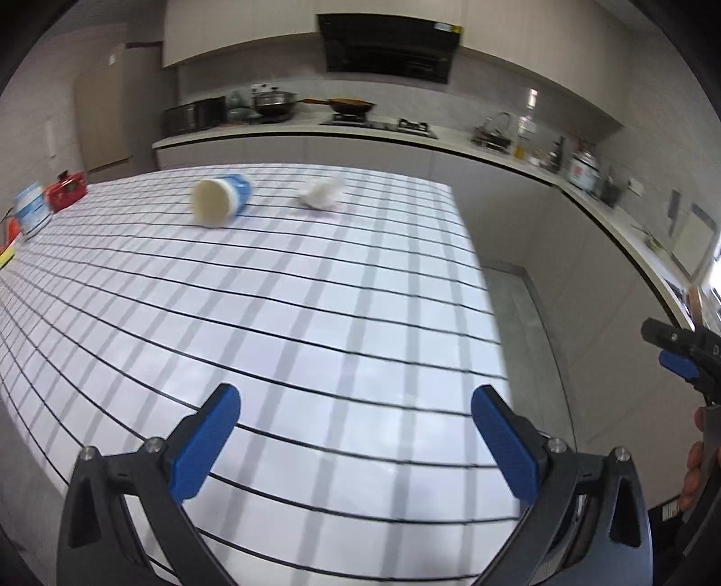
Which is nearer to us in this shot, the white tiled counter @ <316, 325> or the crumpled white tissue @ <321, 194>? The white tiled counter sits closer.
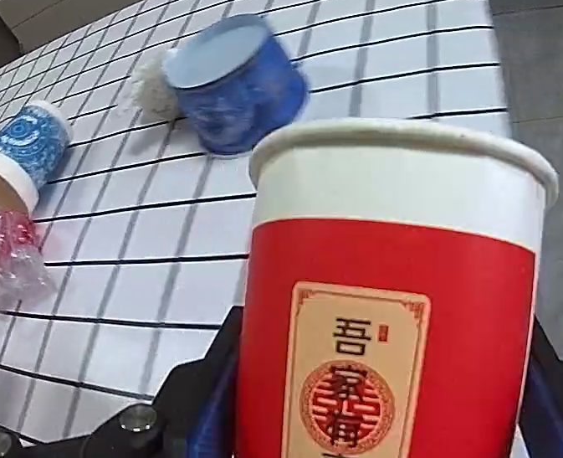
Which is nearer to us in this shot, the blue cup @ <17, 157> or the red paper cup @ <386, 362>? The red paper cup sits closer.
